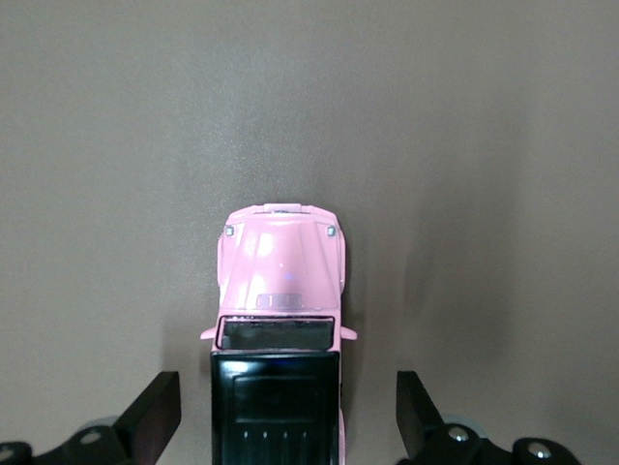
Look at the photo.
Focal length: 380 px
Question: In the actual world, the surface at (603,420) is how far from the surface at (226,317)? Round it.
Answer: Looks like 0.17m.

Question: Give me the range from the camera to the surface at (603,420). Round it.
Answer: About 0.17m.

Question: Which object, the surface at (91,301) or the surface at (226,317), has more distance to the camera?
Answer: The more distant is the surface at (91,301).

Question: So how far away from us is the surface at (176,373) in this picture? Round it.
Answer: Depth: 0.15m.

Question: Depth to the surface at (560,400), please. Round it.
Answer: I'd estimate 0.17m.

Question: For this image, determine the depth of the surface at (54,358). Round it.
Answer: Somewhere near 0.16m.

